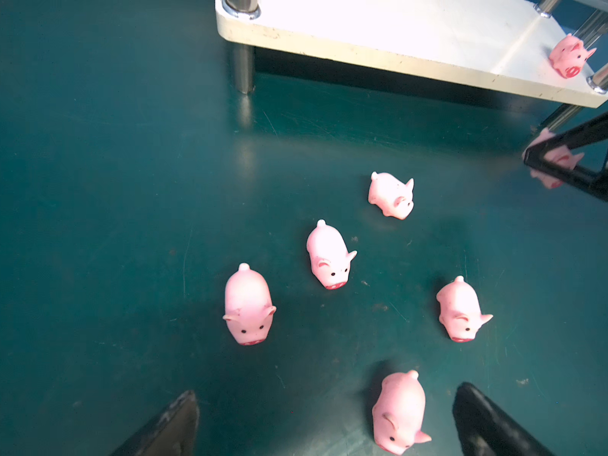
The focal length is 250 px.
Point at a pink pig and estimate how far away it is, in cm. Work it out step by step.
Pixel: (399, 409)
Endpoints: (372, 417), (424, 409)
Size in the image = √((424 − 372)² + (417 − 409)²) = 53 px
Real size ≈ 3.5 cm
Depth = focal length × real size / size in the image = 250 × 3.5 / 53 = 16.5 cm
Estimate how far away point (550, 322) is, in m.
0.258
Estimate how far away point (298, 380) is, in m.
0.180
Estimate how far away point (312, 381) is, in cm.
18.2
